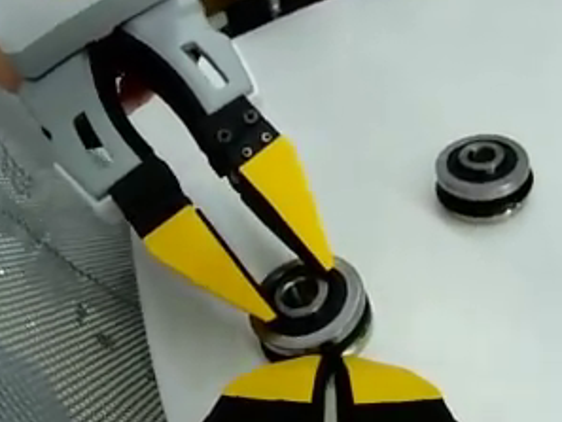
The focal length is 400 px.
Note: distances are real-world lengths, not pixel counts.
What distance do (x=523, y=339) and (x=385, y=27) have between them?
371mm

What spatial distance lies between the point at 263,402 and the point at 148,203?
7.4 cm

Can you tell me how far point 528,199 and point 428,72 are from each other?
0.16m

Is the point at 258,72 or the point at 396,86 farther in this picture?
the point at 258,72

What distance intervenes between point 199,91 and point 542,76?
0.729 feet

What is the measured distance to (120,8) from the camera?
4.46 inches

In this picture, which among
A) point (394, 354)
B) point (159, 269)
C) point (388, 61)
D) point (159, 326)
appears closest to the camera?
point (394, 354)

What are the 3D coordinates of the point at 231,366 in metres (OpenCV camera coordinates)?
(-0.020, 0.061, 0.148)

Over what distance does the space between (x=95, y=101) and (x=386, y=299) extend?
0.13 meters

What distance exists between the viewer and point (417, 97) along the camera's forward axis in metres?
0.25

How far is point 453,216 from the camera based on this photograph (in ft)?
0.53

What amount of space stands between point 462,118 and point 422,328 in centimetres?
14.0

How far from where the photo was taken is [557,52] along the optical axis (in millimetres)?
230

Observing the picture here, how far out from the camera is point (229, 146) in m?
0.14

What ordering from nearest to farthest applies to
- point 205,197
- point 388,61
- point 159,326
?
point 159,326, point 205,197, point 388,61

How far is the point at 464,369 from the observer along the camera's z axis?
112mm

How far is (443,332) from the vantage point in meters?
0.12

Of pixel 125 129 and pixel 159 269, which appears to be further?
pixel 159 269

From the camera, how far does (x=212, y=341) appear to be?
0.526ft

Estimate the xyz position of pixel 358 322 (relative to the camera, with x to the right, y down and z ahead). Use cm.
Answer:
(2.5, 3.8, 12.9)

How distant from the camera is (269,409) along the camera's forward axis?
0.275 feet

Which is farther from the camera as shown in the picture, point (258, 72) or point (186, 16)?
point (258, 72)

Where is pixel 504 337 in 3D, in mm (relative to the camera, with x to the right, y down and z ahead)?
(71, 44, 113)
